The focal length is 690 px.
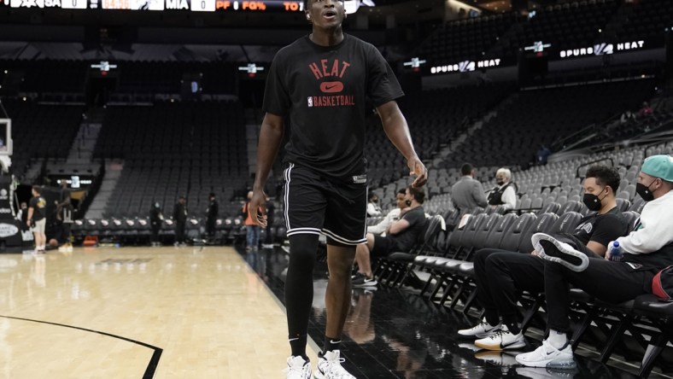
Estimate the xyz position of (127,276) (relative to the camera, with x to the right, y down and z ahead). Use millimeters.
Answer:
(-2667, 1107, 8766)

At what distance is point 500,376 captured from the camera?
9.92ft

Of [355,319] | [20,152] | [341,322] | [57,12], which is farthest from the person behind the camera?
[57,12]

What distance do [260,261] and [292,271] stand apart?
8.76 m

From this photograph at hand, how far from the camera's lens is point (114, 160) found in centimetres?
2266

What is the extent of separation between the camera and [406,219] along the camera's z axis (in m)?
7.02

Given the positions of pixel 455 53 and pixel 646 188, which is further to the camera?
pixel 455 53

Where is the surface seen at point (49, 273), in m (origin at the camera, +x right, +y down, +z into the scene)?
(-3.73, 1.09, 8.91)

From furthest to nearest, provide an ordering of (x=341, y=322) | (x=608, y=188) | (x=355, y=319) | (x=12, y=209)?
(x=12, y=209) → (x=355, y=319) → (x=608, y=188) → (x=341, y=322)

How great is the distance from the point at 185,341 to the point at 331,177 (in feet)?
5.99

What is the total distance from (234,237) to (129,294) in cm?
1195

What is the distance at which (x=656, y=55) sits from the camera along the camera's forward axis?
22.3m

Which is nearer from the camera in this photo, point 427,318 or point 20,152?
point 427,318

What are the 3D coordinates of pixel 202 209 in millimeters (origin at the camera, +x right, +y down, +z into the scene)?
(-3818, 573, 19609)

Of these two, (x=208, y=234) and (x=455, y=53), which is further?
(x=455, y=53)

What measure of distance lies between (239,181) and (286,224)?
62.1 feet

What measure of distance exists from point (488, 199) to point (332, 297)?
5.44 metres

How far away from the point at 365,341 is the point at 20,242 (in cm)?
1287

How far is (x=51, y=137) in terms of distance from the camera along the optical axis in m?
23.3

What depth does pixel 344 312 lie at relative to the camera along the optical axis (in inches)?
113

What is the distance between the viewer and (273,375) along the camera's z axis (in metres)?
3.11

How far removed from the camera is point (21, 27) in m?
26.6

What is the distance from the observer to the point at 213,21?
27859 mm
